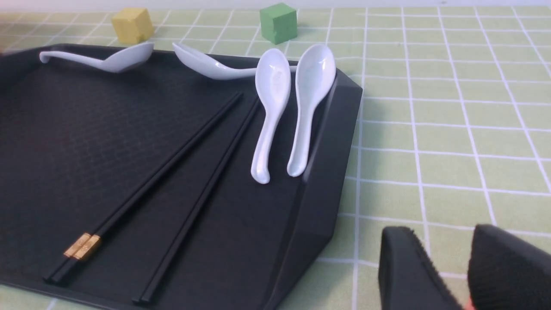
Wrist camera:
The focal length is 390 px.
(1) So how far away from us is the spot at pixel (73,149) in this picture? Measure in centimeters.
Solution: 39.0cm
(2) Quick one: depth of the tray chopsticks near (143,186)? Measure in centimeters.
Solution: 33.9cm
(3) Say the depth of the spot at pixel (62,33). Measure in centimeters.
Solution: 61.7cm
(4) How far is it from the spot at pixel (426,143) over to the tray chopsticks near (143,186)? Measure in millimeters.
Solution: 255mm
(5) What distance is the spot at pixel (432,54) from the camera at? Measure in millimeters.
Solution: 471mm
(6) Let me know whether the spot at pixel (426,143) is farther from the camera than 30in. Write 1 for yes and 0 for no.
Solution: 0
